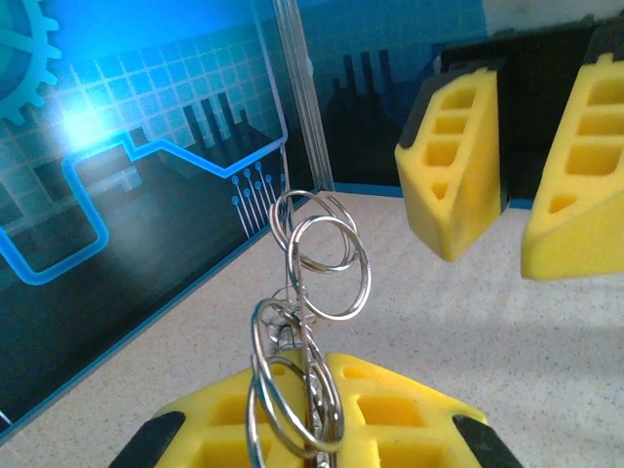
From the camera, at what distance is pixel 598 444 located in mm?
340

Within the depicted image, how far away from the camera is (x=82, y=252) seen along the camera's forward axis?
576 mm

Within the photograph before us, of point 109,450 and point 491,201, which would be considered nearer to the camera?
point 491,201

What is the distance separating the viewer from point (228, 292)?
2.212 feet

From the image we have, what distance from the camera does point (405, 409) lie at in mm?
69

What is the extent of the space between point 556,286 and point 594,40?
491 millimetres

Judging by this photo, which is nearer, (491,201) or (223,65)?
(491,201)

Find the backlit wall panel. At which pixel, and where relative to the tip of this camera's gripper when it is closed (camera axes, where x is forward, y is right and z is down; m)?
[87, 127], offset (0.466, -0.336, -0.192)

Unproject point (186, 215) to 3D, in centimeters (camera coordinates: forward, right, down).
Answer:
(71.5, -23.6, -3.3)

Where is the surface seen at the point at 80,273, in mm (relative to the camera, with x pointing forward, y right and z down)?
(578, -355, 61)

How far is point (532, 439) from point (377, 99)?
678 mm

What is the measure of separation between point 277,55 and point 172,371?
67.8cm

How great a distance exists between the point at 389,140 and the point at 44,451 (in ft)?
2.627

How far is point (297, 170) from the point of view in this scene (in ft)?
3.118

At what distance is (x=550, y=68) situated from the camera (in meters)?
0.130

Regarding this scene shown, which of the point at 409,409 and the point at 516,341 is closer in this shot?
the point at 409,409

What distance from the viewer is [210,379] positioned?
0.506 metres

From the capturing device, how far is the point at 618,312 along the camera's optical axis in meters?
0.456
